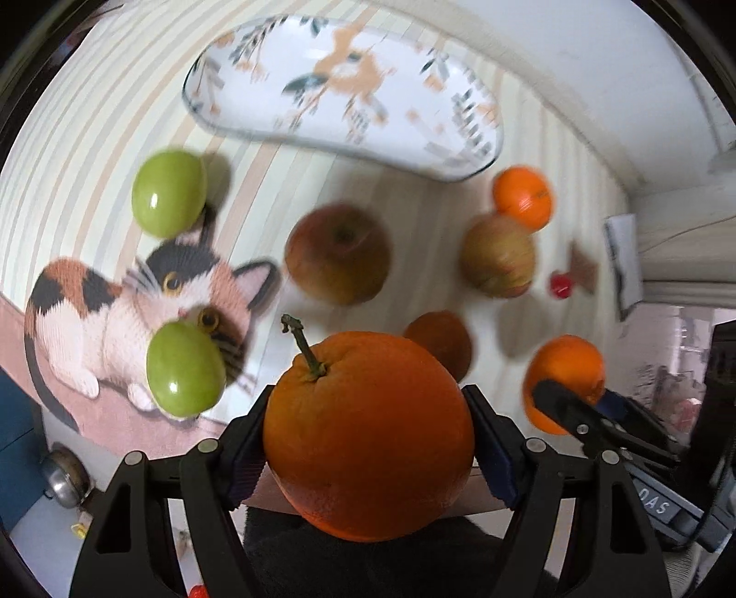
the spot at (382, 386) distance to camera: 7.9 cm
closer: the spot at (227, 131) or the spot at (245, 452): The spot at (245, 452)
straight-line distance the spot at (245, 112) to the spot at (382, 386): 20.5 cm
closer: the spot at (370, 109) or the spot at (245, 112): The spot at (245, 112)
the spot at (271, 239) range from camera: 17.4 cm
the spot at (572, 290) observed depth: 25.3 cm
